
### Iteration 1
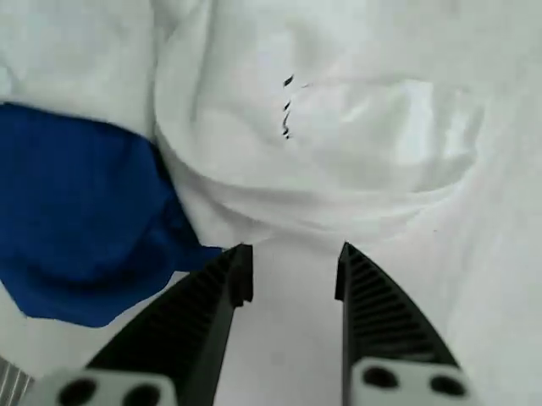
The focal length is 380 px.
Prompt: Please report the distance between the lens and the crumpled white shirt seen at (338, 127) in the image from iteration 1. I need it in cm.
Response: 19.7 centimeters

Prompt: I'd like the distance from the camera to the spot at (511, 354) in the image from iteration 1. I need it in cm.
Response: 17.7 centimeters


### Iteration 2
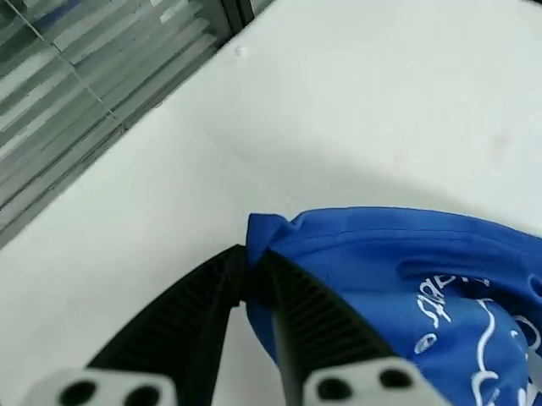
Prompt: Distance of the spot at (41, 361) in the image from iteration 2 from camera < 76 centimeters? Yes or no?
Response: Yes

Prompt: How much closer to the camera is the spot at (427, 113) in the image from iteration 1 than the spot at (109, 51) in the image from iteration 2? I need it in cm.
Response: 19.4 centimeters

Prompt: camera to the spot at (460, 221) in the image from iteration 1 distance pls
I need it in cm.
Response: 18.2 centimeters

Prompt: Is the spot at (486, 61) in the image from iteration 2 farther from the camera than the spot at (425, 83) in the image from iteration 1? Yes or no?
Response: Yes

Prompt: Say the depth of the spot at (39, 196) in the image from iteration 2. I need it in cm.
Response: 39.6 centimeters

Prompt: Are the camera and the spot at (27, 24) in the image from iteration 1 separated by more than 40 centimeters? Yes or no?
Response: No

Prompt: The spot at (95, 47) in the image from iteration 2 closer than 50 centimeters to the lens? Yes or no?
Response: Yes

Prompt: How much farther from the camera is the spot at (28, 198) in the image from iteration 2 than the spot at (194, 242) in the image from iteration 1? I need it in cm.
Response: 18.1 centimeters

